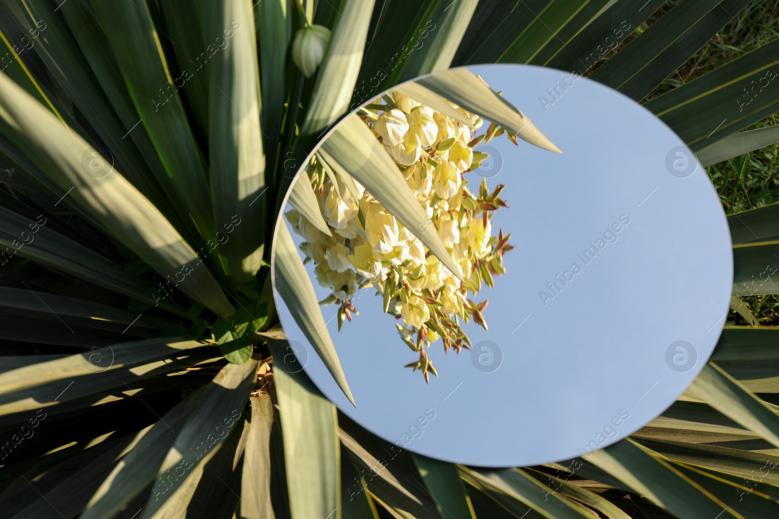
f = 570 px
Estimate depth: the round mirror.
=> ~56.0 cm
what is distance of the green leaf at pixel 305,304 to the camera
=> ~51.9 cm
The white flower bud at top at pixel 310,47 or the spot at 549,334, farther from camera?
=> the spot at 549,334
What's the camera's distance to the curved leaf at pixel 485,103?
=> ~51.2 cm
